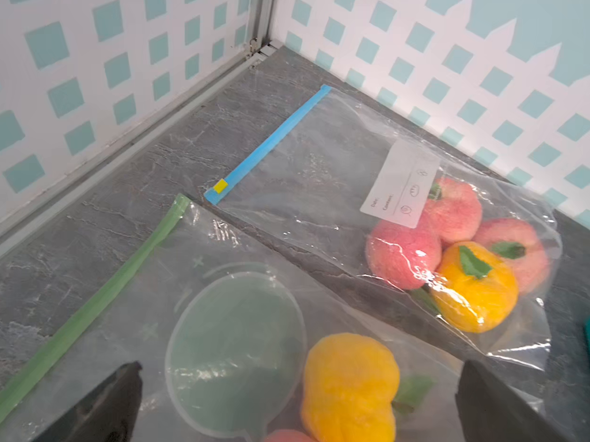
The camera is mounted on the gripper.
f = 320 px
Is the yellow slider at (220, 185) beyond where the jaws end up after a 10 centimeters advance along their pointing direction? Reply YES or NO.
YES
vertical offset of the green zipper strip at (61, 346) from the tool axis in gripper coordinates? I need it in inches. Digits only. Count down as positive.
3.8
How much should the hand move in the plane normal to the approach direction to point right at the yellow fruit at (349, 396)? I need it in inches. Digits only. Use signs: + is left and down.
[-1.3, 4.3]
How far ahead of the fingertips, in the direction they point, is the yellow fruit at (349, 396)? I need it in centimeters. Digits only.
6.9
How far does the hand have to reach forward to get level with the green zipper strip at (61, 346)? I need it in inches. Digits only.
3.7
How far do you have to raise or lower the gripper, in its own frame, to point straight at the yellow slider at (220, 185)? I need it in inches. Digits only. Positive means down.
1.7
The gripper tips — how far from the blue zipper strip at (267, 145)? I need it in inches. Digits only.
11.8
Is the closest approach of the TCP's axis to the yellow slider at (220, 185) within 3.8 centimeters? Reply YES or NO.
NO
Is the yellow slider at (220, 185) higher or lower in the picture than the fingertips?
higher
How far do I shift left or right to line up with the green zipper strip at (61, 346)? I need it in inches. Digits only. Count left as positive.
6.5
